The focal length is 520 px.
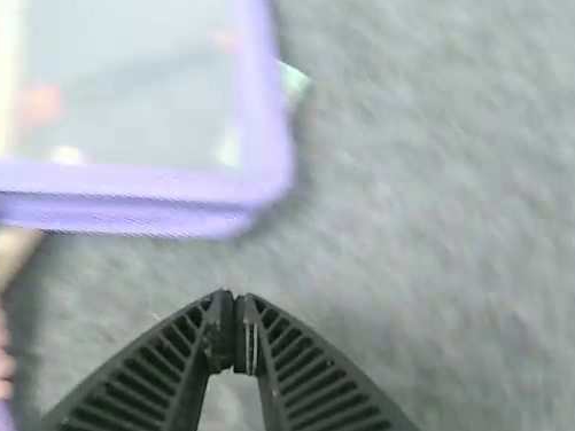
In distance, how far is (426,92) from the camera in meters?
0.26

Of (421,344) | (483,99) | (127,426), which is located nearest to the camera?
(127,426)

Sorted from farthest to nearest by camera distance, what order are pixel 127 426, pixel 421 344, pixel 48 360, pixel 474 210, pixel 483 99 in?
pixel 483 99 > pixel 474 210 > pixel 421 344 > pixel 48 360 > pixel 127 426

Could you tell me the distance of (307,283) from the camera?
0.20 m

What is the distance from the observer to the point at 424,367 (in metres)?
0.19

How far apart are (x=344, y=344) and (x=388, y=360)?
0.02 metres

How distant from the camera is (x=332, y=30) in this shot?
0.27 meters

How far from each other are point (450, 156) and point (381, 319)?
89 mm

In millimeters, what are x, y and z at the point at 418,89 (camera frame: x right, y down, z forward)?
(65, -62, 260)

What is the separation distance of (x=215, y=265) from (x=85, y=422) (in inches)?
4.65

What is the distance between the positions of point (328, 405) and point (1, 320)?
0.14 meters

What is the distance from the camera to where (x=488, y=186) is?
23.8cm

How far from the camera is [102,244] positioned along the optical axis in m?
0.20

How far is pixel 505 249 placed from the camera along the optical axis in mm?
224

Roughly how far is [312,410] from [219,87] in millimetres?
184

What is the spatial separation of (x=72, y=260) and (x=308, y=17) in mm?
172

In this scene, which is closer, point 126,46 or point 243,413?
point 243,413

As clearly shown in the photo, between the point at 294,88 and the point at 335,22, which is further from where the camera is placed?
the point at 335,22

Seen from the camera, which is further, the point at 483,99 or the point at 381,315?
the point at 483,99

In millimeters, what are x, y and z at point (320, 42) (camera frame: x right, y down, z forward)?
(17, -88, 266)

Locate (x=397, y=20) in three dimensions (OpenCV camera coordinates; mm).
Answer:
(59, -106, 282)

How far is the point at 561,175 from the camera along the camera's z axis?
247mm

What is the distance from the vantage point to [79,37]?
24.6 centimetres
